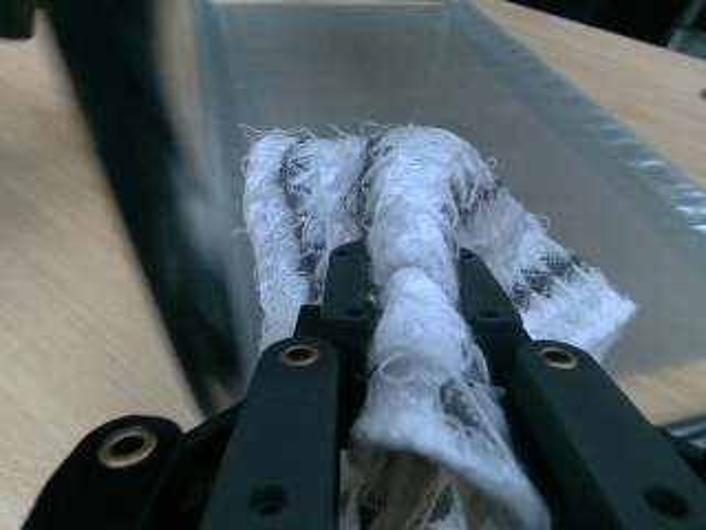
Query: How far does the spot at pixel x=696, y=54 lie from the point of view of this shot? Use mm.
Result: About 1327 millimeters from the camera.
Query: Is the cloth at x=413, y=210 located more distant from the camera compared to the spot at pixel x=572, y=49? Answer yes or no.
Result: no
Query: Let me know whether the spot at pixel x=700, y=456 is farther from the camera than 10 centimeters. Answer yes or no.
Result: no
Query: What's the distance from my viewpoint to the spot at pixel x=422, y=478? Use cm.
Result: Its depth is about 6.8 centimeters.
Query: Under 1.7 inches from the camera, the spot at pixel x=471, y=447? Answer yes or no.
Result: no
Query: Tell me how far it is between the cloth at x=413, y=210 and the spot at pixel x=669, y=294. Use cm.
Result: About 18.6 centimeters.
